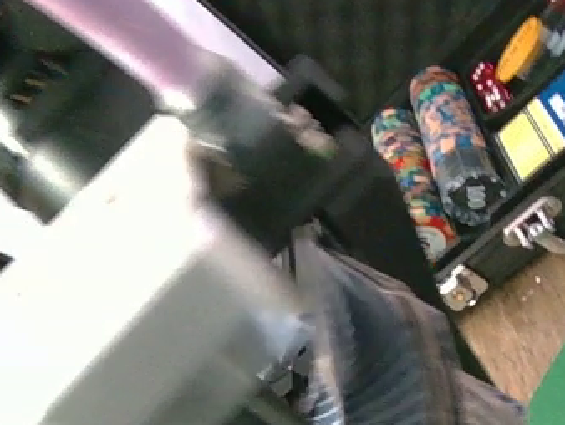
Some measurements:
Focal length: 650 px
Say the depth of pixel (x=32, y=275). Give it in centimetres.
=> 11.0 centimetres
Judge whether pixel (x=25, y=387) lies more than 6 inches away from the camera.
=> no
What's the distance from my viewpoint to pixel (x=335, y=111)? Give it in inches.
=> 6.2 inches
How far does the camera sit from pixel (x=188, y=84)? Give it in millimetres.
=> 96 millimetres
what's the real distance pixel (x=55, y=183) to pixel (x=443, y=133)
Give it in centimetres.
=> 30.7 centimetres
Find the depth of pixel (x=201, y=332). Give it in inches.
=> 3.6 inches
